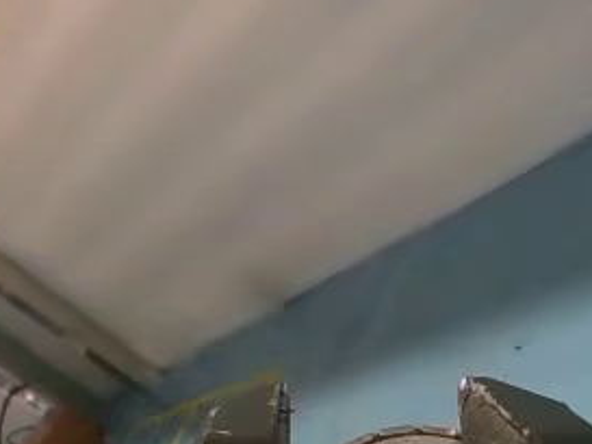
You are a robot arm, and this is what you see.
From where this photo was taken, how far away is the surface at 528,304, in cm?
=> around 54.8 centimetres
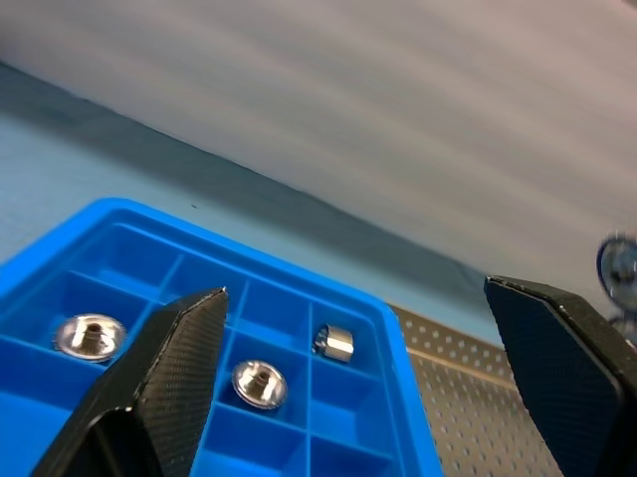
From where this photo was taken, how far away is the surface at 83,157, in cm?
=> around 45.3 centimetres
